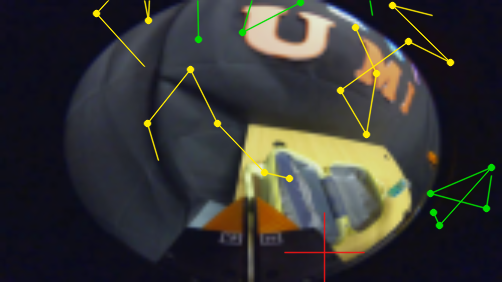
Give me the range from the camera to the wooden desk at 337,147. 21.7 in
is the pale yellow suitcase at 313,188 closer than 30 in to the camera yes
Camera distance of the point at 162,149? 20.9 in
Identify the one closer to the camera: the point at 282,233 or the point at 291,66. the point at 282,233
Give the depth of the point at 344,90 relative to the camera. 15.0 in
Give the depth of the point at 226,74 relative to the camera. 16.2 in
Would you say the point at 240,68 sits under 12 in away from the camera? no
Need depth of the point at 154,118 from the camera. 17.8 in
